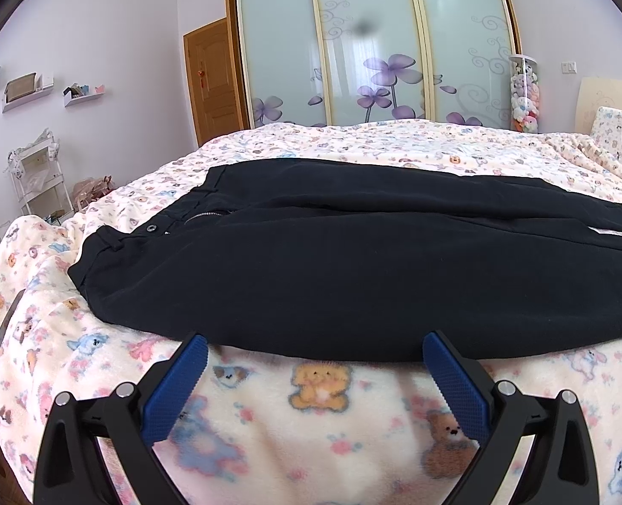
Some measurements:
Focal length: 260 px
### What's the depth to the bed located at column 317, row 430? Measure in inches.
It's 3.6 inches away.

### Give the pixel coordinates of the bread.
I don't see any bread in this image.

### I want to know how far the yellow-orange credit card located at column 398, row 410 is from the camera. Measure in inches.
I can't spot any yellow-orange credit card.

